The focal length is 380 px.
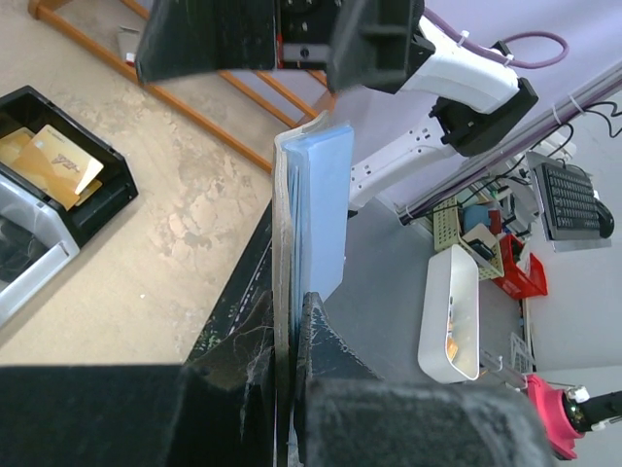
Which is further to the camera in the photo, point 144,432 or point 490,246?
point 490,246

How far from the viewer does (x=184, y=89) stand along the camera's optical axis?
2.440 feet

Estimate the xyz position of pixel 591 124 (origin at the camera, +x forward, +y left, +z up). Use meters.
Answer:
(2.021, -1.491, 0.610)

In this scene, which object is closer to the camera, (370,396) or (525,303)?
(370,396)

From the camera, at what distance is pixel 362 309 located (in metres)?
0.768

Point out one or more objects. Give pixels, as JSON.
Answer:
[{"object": "holder", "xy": [316, 204]}]

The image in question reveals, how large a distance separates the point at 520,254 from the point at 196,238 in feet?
10.084

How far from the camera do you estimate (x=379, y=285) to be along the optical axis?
83.4 centimetres

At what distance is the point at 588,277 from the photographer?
2.799 metres

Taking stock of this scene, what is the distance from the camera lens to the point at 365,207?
0.934 m

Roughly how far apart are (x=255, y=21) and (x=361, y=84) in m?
0.095

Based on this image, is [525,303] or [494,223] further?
[525,303]

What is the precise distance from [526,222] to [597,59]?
853mm

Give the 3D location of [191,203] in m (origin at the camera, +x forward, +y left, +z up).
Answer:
(0.641, 0.210, 0.056)

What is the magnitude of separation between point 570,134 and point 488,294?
7.654 ft

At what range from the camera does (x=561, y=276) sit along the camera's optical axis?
2.990 m

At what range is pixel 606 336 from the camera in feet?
8.098

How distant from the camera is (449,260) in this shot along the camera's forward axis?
3.009ft
